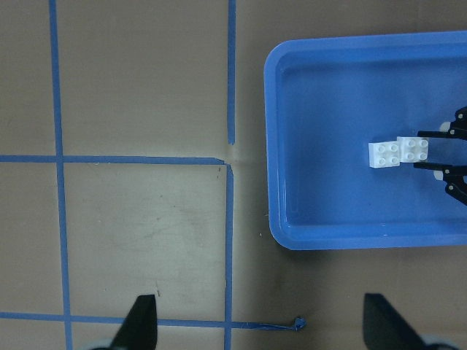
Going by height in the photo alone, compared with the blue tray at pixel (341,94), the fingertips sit lower.
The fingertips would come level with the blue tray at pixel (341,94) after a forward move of 0.30 m.
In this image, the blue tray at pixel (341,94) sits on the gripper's right.
